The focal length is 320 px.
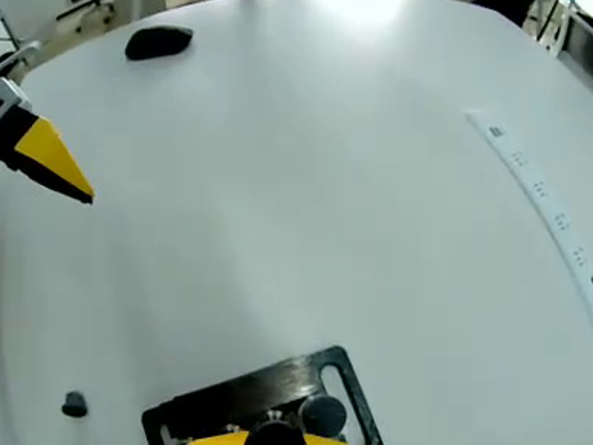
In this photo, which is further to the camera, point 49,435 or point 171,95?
point 171,95

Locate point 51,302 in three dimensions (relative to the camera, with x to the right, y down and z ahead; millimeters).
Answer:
(-193, 54, 197)

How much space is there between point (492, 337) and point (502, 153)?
0.700ft

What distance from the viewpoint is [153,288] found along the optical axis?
0.209m

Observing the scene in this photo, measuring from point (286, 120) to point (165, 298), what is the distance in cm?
19.7

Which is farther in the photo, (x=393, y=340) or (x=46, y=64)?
(x=46, y=64)

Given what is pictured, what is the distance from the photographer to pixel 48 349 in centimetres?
17.7

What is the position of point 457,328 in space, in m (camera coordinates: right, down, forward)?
(0.119, 0.071, 0.206)

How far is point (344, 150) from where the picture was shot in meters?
0.285

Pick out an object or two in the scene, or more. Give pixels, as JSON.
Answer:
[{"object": "dark rubber stopper", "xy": [274, 442]}]

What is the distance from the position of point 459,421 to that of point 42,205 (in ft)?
1.309

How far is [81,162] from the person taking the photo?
273mm

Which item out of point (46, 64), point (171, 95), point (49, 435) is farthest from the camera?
point (46, 64)

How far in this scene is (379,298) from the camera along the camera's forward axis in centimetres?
21.4

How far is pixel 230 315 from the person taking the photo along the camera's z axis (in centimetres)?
20.2

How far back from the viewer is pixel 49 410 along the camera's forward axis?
15.3cm

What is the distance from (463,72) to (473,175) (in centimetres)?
22.4

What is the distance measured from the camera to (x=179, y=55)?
1.234ft
